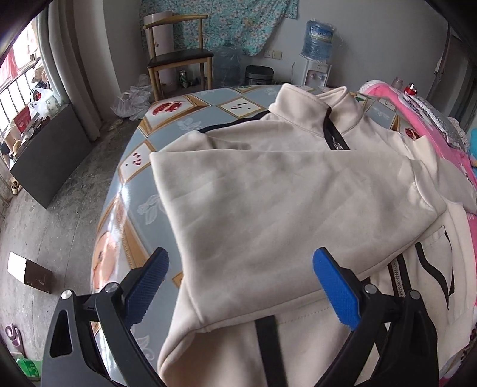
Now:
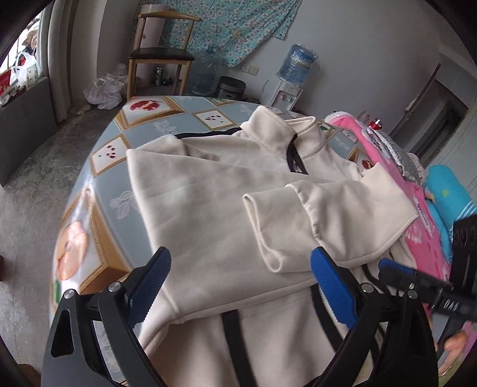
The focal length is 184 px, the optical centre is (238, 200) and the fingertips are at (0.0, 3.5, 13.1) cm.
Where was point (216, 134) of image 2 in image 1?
[243, 121]
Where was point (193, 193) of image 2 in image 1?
[222, 187]
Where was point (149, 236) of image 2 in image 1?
[176, 238]
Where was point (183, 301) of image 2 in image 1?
[209, 308]
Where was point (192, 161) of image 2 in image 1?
[218, 154]
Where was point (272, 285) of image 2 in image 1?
[314, 285]
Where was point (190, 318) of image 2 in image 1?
[218, 326]
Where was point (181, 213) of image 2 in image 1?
[210, 210]
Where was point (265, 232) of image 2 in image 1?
[305, 222]
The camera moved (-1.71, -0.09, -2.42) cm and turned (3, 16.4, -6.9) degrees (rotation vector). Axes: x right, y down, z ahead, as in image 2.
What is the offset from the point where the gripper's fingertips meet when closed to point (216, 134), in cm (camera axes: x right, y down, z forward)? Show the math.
Same point in image 1: (243, 121)
Lens distortion: too large to triangulate
Depth ≈ 27.7 cm
Right of the camera ≈ -3.5 cm
Down from the camera ≈ -10.5 cm
From the fingertips = (right, down, depth) - fingertips = (-3.5, -10.5, 27.7) - (0.0, 3.5, 13.1) = (-3.5, -14.0, 14.6) cm
Between the fingers? no
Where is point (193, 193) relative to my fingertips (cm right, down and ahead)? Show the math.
Same point in image 1: (222, 187)
Lens distortion: small
Without the rotation = (222, 187) rotated by (-3, -16.4, 6.9) degrees = (168, 191)
Shift in x = 168 - 193 = -25 px
Pixels from centre = 168 - 238 = -70 px
Depth = (focal length * move right - pixels from centre * move ahead) / shift = (184 * (-1.71) - (-70) * (-2.42)) / (-25) = (-314.64 - 169.4) / (-25) = -484.04 / (-25) = 19.4 cm
Right of the camera ≈ -4.9 cm
Down from the camera ≈ -0.8 cm
From the fingertips = (right, down, depth) - fingertips = (-4.9, -0.8, 19.4) - (0.0, 3.5, 13.1) = (-4.9, -4.3, 6.3) cm
Between the fingers? no
